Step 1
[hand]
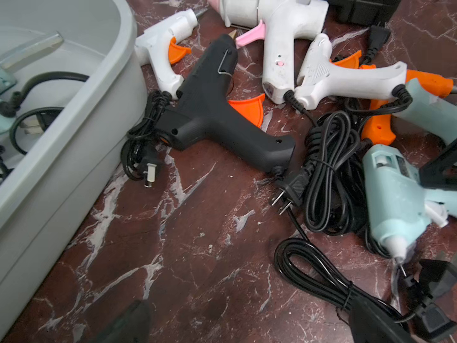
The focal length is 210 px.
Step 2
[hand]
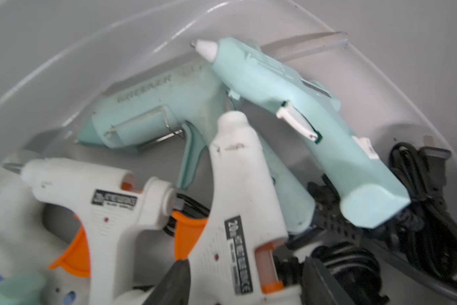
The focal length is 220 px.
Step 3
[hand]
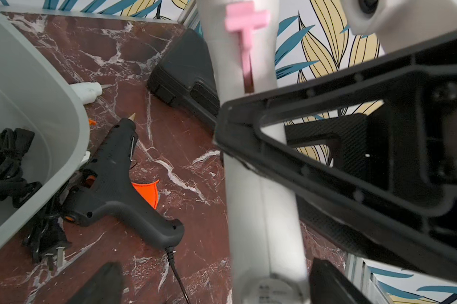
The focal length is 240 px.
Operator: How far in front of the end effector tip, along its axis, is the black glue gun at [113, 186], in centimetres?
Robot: 17.2
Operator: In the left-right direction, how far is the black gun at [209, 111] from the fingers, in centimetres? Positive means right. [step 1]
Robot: -4.0
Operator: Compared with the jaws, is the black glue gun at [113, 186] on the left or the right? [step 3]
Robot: left
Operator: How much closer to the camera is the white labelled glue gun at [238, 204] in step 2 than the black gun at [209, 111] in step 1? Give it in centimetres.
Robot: 10.6
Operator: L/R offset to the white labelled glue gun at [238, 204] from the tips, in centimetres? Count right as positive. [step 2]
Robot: -0.4
